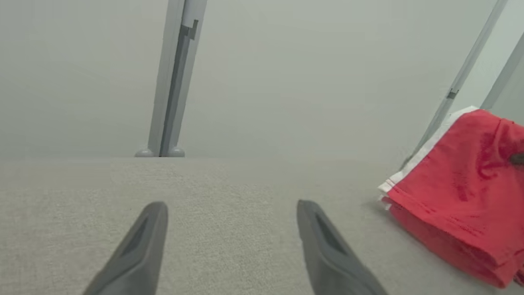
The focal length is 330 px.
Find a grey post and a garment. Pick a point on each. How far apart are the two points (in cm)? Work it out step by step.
Grey post: at (178, 47), depth ≈ 61.8 cm
Garment: at (476, 206), depth ≈ 33.4 cm
Offset in the image plane ≈ 46.1 cm
Depth offset = 61.8 - 33.4 = 28.4 cm
Straight-line distance = √(offset in the image plane² + depth offset²) = √(46.1² + 28.4²) = 54.1 cm
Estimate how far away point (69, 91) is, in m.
0.546
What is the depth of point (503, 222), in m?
0.312
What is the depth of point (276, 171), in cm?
43.4
